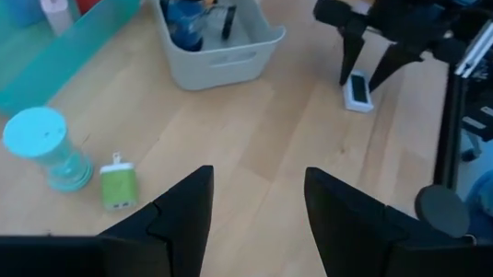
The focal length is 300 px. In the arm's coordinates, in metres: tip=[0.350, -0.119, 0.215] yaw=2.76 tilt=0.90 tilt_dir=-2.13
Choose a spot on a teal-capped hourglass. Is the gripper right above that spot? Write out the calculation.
Teal-capped hourglass: at (49, 146)
Where the gripper would land: (194, 255)
Gap right in the image ≈ -0.125 m
Gap up in the image ≈ 0.062 m
Image right, in the arm's axes = (cos(yaw), sin(yaw)) = (cos(2.76), sin(2.76)) = (-0.928, 0.372)
Image up, in the arm's axes = (-sin(yaw), cos(yaw)) = (-0.372, -0.928)
Move = gap right × image right + gap up × image up = -0.125 × (-0.928, 0.372) + 0.062 × (-0.372, -0.928) = (0.093, -0.104) m
Goal = tip + move = (0.350, -0.119) + (0.093, -0.104) = (0.443, -0.223) m
Length of the move = √(0.093² + (-0.104)²) = 0.140 m
Lined up (within 0.02 m)? 0.140 ≥ 0.02, so no
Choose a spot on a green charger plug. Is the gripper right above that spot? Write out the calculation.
Green charger plug: at (117, 184)
Where the gripper would land: (194, 255)
Gap right in the image ≈ -0.080 m
Gap up in the image ≈ 0.057 m
Image right, in the arm's axes = (cos(yaw), sin(yaw)) = (cos(2.76), sin(2.76)) = (-0.928, 0.372)
Image up, in the arm's axes = (-sin(yaw), cos(yaw)) = (-0.372, -0.928)
Move = gap right × image right + gap up × image up = -0.080 × (-0.928, 0.372) + 0.057 × (-0.372, -0.928) = (0.053, -0.083) m
Goal = tip + move = (0.350, -0.119) + (0.053, -0.083) = (0.403, -0.202) m
Length of the move = √(0.053² + (-0.083)²) = 0.098 m
Lined up (within 0.02 m)? 0.098 ≥ 0.02, so no
